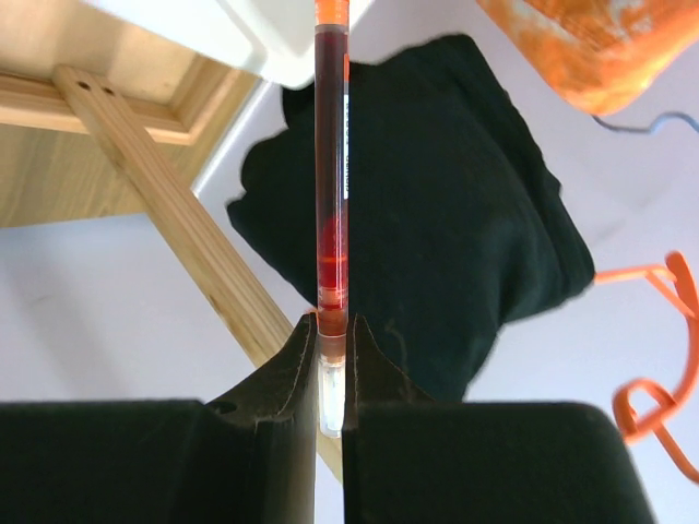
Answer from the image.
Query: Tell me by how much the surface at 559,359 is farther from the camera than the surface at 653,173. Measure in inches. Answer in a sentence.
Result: Measured from the camera, the surface at 559,359 sits behind the surface at 653,173 by 2.7 inches.
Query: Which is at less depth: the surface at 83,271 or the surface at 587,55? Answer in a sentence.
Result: Between the surface at 83,271 and the surface at 587,55, the lens is nearest to the surface at 587,55.
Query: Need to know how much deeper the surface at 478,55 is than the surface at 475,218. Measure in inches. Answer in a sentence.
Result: Compared with the surface at 475,218, the surface at 478,55 is farther from the lens by 1.5 inches.
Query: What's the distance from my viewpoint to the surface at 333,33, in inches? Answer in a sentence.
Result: By my estimate, the surface at 333,33 is 4.2 inches from the camera.
